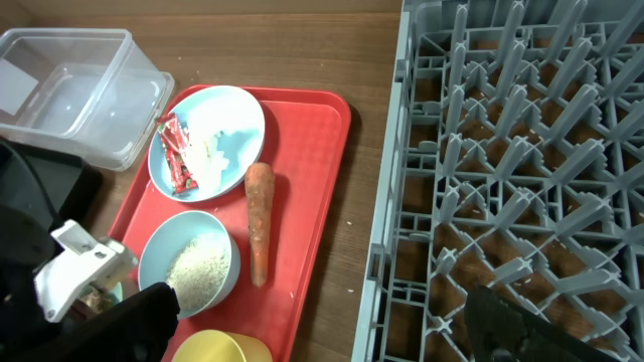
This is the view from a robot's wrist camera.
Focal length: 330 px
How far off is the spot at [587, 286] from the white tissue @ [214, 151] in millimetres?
425 mm
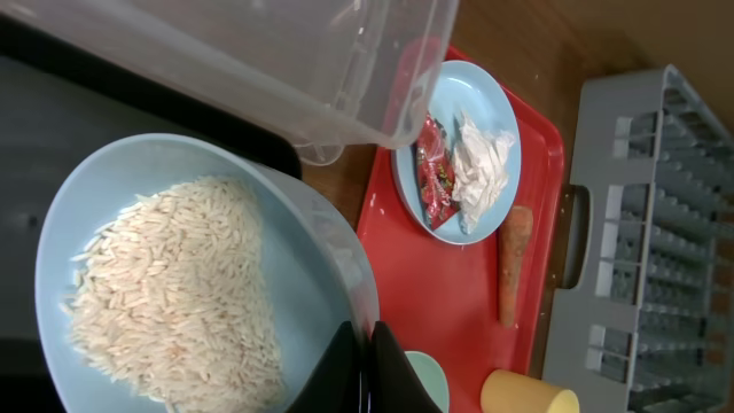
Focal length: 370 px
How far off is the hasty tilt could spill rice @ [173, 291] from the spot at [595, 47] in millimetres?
654 mm
